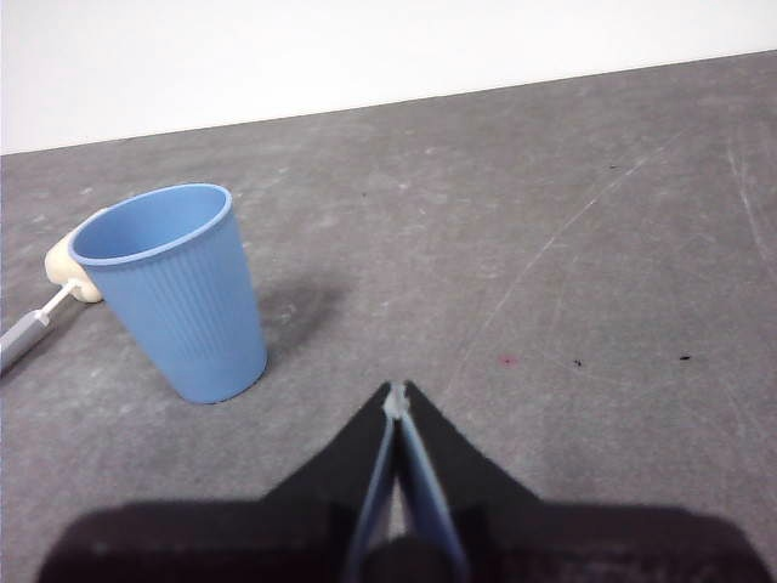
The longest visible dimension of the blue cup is 12.0 centimeters.
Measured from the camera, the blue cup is 25.1 centimeters away.
